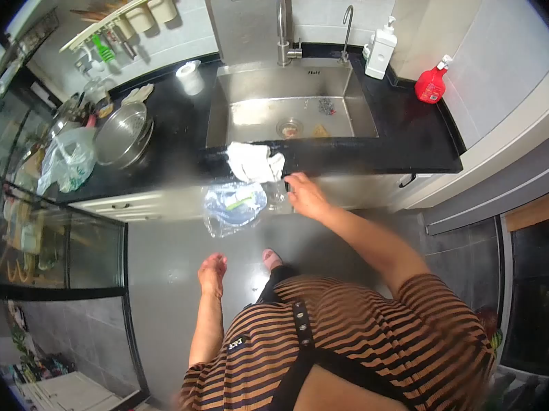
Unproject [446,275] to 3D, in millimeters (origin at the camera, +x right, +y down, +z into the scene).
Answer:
(1188, 488, 1047)

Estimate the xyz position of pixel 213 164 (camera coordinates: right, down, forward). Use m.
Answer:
(-0.180, -0.122, 0.602)

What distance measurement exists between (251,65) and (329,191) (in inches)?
25.75

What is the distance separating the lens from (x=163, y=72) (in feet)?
2.342

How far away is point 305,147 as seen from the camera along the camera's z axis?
59.2cm

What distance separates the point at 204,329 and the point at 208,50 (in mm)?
984

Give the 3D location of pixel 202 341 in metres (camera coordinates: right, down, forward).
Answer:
(-0.150, 0.282, 0.356)

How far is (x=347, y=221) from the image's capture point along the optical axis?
408 mm

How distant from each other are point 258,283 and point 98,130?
1.201 m

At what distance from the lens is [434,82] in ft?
1.677

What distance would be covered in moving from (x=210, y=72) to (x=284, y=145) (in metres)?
0.452

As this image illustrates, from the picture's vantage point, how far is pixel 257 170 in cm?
57.1

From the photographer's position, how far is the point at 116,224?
122.1 cm

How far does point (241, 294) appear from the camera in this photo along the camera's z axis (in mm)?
1254

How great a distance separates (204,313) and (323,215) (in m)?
0.335

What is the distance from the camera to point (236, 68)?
0.704 metres

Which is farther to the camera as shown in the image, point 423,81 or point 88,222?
point 88,222

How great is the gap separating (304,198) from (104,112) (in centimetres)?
101.9

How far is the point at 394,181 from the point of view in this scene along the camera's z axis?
728 millimetres
